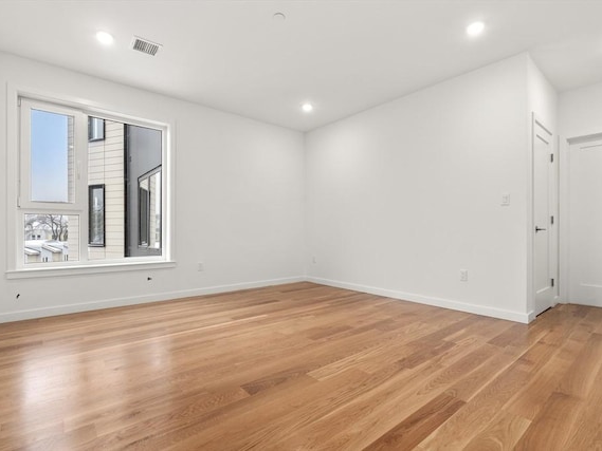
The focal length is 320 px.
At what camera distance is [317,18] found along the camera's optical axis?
272 centimetres

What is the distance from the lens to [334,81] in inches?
153

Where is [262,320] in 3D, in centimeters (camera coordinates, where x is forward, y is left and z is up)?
(328, 39, -98)

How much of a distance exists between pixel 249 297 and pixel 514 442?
339cm

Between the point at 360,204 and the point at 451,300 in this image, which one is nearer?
the point at 451,300

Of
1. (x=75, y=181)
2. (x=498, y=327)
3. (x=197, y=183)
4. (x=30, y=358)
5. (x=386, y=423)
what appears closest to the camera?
(x=386, y=423)

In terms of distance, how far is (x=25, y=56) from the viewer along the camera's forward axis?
10.5ft

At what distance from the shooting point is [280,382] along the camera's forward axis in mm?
1937

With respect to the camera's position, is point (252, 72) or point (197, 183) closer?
point (252, 72)

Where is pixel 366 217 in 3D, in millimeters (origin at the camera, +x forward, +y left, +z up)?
(4764, -961, 124)

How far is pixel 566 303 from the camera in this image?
4109 mm

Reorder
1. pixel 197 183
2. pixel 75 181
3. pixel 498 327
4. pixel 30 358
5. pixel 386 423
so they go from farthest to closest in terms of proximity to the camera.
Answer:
pixel 197 183 > pixel 75 181 > pixel 498 327 > pixel 30 358 > pixel 386 423

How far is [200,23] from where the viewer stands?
9.08 feet

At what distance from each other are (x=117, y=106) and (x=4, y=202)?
1.59m

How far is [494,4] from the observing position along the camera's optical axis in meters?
2.58

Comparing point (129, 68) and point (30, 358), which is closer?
point (30, 358)

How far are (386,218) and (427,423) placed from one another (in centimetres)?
316

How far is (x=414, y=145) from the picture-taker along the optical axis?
416 cm

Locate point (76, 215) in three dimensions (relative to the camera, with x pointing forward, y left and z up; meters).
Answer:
(3.64, 2.60, 0.11)

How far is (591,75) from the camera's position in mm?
3719

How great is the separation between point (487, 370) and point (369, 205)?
9.39 ft

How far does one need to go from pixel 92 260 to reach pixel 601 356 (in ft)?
16.1

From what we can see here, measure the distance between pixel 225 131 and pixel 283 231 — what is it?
1.88 m
